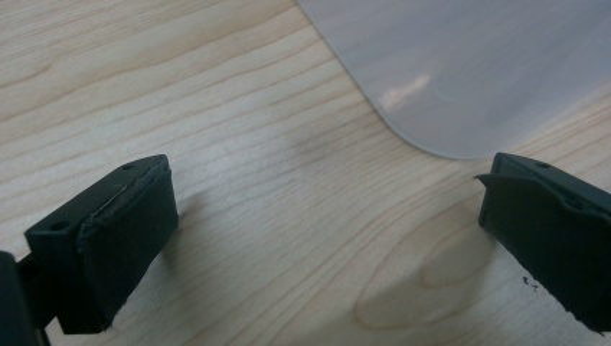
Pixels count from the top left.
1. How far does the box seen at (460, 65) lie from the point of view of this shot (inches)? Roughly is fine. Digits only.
5
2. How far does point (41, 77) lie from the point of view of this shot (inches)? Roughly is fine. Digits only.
5
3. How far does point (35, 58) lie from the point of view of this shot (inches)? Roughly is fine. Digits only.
5
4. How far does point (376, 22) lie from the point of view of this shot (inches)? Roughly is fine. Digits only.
5
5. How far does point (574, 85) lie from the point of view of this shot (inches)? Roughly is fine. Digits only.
5
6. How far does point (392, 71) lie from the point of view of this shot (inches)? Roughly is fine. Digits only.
5
